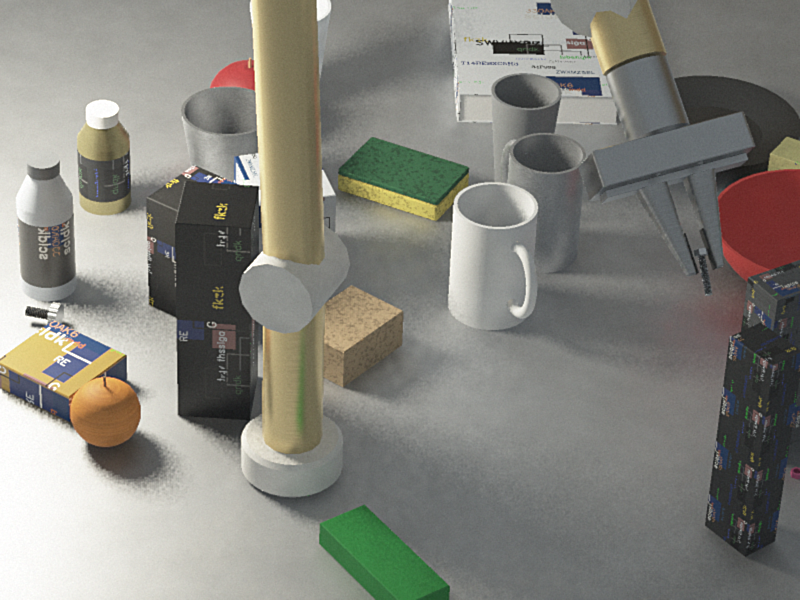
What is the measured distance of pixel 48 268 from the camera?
2485 mm

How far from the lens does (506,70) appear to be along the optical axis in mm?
2803

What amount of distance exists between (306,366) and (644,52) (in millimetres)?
400

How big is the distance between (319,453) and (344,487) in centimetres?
4.1

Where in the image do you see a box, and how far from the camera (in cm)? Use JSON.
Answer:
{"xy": [753, 438], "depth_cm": 218.7}

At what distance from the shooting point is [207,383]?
2353mm

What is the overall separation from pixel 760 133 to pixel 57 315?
0.765 m

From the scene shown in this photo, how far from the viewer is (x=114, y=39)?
289.2cm

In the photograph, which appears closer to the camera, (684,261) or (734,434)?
(684,261)

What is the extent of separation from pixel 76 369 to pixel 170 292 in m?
0.142

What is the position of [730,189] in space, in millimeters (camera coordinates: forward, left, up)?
(2589, -312, 104)

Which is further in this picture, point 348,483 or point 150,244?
point 150,244

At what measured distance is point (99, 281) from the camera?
2535 millimetres

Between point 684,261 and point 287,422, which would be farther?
point 287,422

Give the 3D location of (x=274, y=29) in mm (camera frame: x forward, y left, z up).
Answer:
(2053, 94, 202)

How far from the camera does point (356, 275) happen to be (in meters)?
2.557

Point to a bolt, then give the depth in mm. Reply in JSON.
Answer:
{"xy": [703, 268], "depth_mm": 2036}

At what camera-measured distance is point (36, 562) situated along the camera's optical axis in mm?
2215

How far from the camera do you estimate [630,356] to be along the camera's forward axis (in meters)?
2.469
